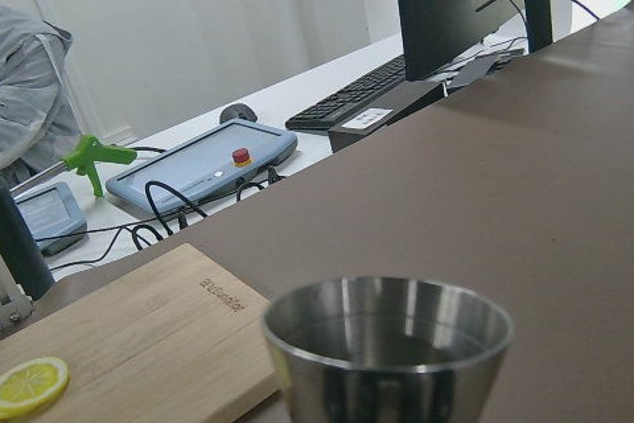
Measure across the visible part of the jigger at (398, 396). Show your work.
Real span ≈ 3.6 cm
Edges: (284, 396), (489, 396)
Span in the image = 489 - 284 = 205 px
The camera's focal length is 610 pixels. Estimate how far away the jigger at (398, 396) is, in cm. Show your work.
Depth = focal length * real span / span in the image = 610 * 3.6 / 205 = 10.7 cm
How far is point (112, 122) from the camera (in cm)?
256.5
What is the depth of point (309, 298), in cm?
13.1
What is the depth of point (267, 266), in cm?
59.8
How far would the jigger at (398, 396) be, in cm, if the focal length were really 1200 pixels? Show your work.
Depth = focal length * real span / span in the image = 1200 * 3.6 / 205 = 21.1 cm
